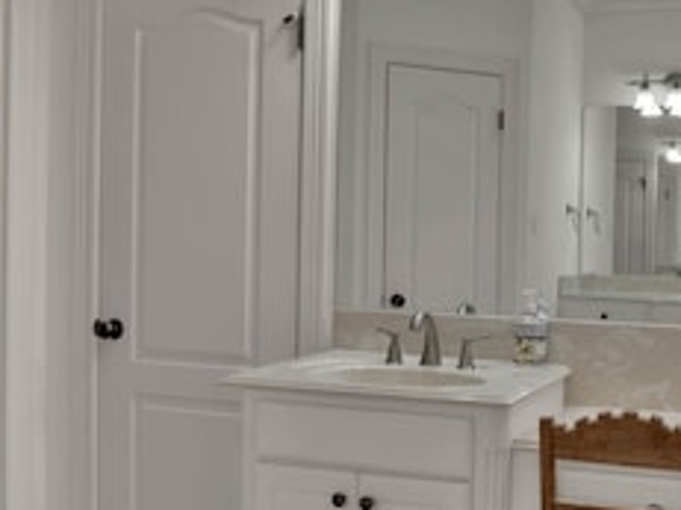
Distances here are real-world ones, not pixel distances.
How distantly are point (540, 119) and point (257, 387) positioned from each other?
1086mm

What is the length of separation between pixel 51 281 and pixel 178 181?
0.56 meters

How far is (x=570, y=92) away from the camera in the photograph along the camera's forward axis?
2.75 meters

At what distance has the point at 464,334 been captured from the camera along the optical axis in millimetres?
2845

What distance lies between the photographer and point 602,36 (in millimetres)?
2706

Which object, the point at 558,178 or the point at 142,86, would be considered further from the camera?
the point at 142,86

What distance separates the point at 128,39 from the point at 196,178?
50 cm

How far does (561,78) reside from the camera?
2.76m

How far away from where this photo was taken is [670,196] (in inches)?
103

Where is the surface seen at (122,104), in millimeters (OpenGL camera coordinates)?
(-669, 473, -3292)

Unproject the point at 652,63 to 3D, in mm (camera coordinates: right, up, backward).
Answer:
(859, 527, -2653)

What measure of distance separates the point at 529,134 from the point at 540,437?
3.43 ft

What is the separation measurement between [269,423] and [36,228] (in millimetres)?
1283

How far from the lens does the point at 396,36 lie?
2958 millimetres

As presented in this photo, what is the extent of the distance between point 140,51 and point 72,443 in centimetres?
128

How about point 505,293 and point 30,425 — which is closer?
point 505,293

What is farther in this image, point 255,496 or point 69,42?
point 69,42

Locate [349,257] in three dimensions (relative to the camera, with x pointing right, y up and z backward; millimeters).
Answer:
(36, -9, -3006)

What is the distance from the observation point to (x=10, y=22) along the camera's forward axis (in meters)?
3.26

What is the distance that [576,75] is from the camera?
9.02ft

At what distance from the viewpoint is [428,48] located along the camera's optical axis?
2.93 metres
